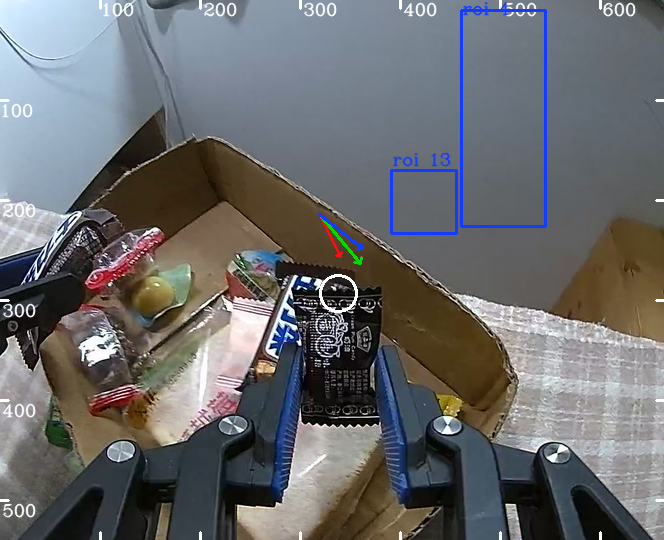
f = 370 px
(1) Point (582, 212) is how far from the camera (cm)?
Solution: 59.8 centimeters, roughly.
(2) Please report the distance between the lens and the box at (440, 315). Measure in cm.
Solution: 16.5 centimeters or so.
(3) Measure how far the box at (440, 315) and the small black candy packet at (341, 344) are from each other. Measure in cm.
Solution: It comes to 6.9 centimeters.
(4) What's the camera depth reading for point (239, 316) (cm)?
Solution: Maybe 17.6 centimeters.
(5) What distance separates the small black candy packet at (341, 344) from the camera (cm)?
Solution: Close to 11.5 centimeters.
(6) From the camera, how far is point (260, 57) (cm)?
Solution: I'd say 55.6 centimeters.
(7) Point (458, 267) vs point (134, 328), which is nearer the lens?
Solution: point (134, 328)
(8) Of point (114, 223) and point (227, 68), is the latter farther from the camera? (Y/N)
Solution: Y
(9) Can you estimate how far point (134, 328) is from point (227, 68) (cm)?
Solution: About 56.0 centimeters apart.
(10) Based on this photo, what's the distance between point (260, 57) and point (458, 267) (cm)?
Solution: 62.2 centimeters
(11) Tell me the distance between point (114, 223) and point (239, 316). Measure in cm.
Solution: approx 7.5 centimeters
